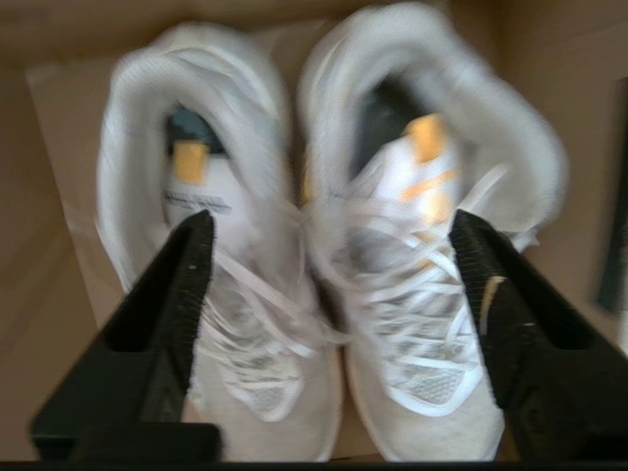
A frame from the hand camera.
Input: Quick one: depth of point (287, 277)? I need it in mm. A rough figure will do. Just the number.
Output: 215
Input: Point (5, 414): less than 100 millimetres from camera?
Output: no
Input: Point (409, 195) or point (246, 420), farther from camera?
Output: point (246, 420)
Input: Report the depth value at point (333, 127). I need it in mm. A rough figure will do. Just the number.
Output: 190
Input: Point (236, 311) is how far from the camera? I need it in mm. A rough figure will do. Just the number.
Output: 216
Input: distance from camera to point (396, 174)? I need it in mm. A rough figure will do. Just the number.
Output: 191
